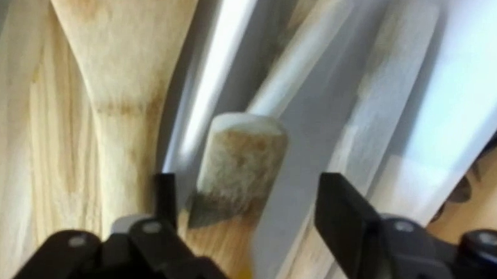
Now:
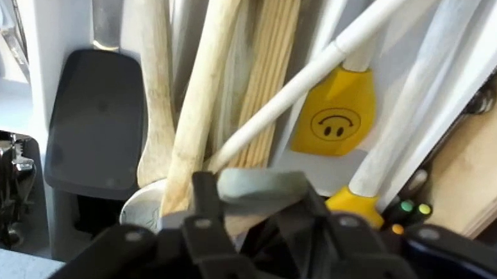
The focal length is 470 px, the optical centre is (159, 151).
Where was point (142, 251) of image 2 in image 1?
on the gripper
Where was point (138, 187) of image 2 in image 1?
out of view
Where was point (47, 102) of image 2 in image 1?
out of view
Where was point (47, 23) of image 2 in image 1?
out of view
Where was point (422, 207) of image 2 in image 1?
out of view
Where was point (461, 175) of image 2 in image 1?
out of view
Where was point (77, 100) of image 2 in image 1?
out of view
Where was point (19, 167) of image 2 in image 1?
out of view
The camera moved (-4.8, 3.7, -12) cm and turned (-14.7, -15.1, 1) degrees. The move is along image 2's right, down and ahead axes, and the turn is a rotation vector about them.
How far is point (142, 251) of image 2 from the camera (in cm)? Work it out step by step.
Match in image 1: it moves with the camera, so can't triangulate
Depth ~ 11.6 cm
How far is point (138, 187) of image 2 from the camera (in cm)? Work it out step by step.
Match in image 1: out of view, so can't triangulate
Depth ~ 39.0 cm
